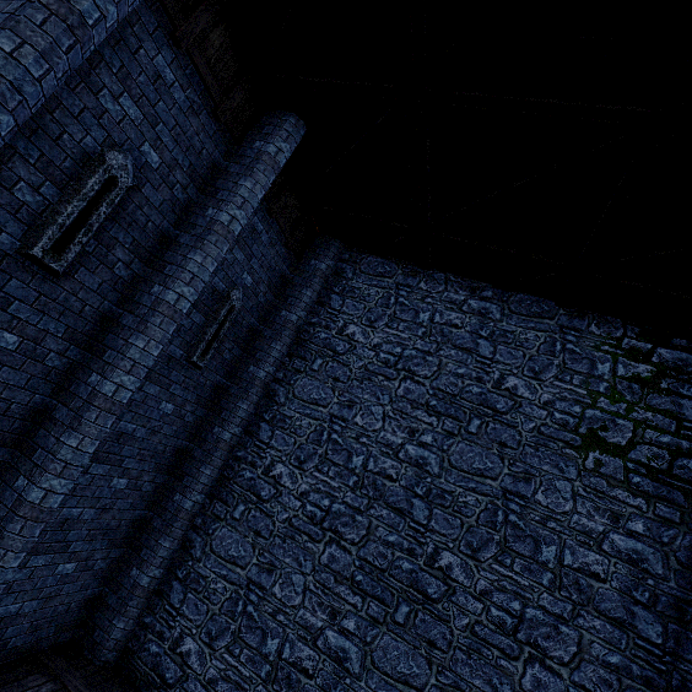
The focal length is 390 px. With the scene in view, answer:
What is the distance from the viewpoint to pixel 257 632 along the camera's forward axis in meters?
7.02

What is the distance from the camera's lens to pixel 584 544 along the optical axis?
6619mm

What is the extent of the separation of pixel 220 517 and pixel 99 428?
3.74 metres

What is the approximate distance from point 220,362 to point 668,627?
8591 millimetres

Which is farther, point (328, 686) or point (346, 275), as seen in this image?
point (346, 275)

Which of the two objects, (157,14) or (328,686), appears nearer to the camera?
(157,14)

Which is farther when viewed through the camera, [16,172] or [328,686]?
[328,686]

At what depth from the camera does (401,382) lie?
327 inches

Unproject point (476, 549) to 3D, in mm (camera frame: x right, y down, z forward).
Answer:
(2229, 3478, 6881)

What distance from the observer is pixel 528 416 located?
7.56m

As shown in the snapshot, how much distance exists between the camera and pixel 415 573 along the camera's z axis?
22.7 ft

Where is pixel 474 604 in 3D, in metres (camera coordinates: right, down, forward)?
(2.09, 4.22, 6.59)

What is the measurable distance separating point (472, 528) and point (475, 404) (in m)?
2.23

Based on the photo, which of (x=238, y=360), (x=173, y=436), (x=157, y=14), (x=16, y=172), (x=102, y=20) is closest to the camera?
(x=102, y=20)

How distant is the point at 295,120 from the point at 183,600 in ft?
29.7

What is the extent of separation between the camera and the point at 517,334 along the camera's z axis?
8229 millimetres

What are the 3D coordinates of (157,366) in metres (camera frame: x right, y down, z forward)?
(-3.31, 0.35, 6.78)

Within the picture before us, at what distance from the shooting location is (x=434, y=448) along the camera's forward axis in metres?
7.66

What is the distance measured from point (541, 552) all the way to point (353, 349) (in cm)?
502

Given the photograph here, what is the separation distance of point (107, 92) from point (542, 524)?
29.4 feet

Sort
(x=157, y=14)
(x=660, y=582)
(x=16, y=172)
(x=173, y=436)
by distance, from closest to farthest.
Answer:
(x=16, y=172) < (x=157, y=14) < (x=660, y=582) < (x=173, y=436)

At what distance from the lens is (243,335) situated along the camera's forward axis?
8748 millimetres

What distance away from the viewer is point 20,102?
324 centimetres
